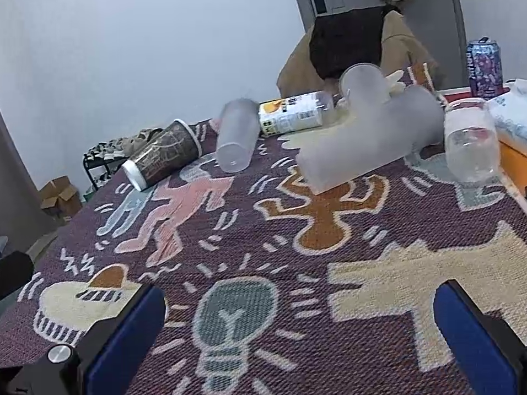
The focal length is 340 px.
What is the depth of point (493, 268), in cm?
24.0
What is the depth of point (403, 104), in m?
0.406
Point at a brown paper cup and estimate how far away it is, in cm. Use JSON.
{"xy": [165, 152], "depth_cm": 57.6}
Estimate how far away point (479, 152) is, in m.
0.326
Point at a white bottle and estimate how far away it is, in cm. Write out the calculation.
Position in the image: (294, 114)
Opposite edges: (259, 120), (335, 106)
Span in the image = sqrt((335 - 259)^2 + (120 - 106)^2) = 77 px
True span: about 14.1 cm
Distance = focal length * true span / span in the image = 340 * 14.1 / 77 = 62.3 cm
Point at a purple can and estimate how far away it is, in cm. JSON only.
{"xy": [485, 64], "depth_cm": 48.7}
